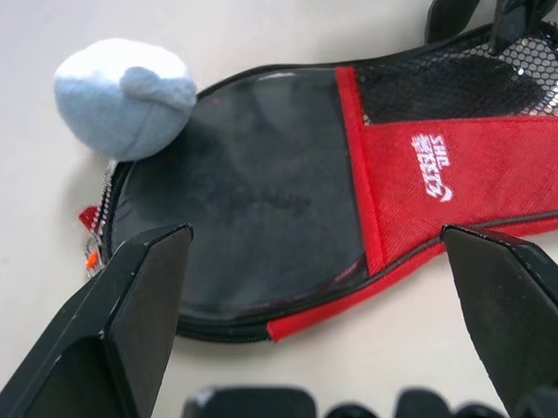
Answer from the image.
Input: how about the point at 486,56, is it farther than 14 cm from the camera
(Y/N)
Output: Y
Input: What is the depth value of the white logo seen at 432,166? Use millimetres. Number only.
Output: 188
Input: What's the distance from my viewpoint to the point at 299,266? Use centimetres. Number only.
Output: 17.8
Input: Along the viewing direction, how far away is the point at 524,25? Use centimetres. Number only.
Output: 19.3
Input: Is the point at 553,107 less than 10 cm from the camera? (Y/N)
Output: N
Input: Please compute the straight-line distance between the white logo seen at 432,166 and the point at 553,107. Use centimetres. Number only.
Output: 7.3
